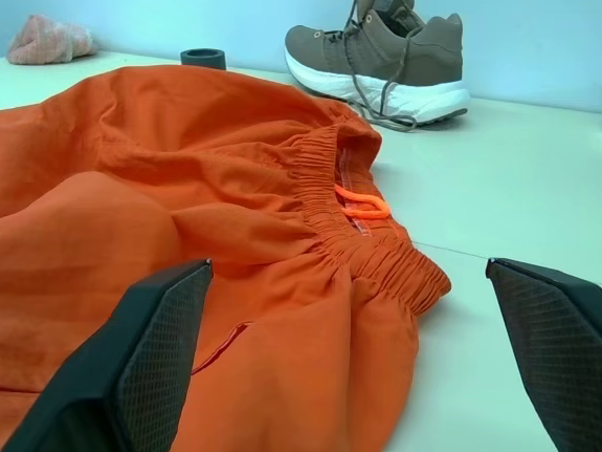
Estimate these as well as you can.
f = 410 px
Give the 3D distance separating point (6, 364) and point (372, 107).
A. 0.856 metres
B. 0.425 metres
B.
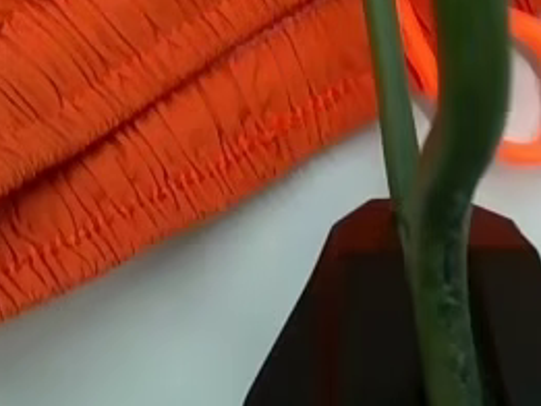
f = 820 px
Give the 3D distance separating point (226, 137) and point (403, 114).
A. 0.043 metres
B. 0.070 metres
A.
